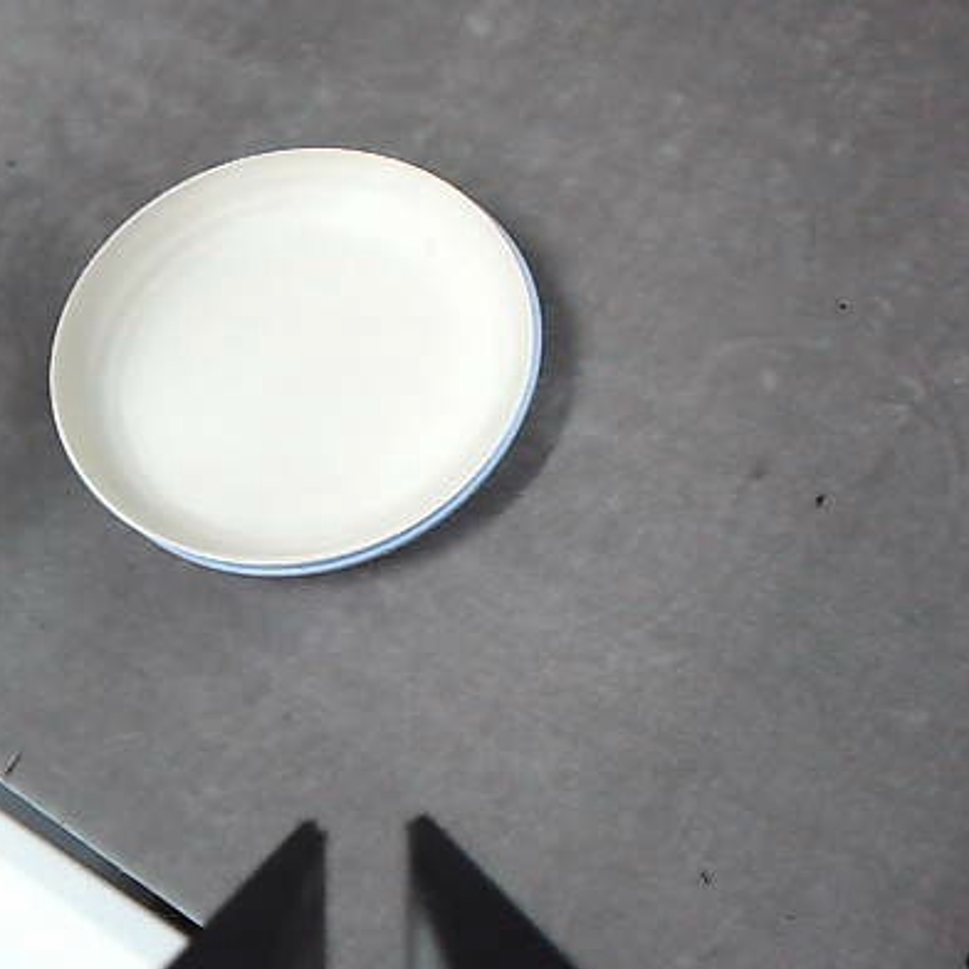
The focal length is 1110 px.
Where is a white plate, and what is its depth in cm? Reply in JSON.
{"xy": [295, 359], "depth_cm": 48.5}
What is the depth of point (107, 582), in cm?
47.4
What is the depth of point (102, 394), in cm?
49.2
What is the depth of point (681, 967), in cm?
36.8
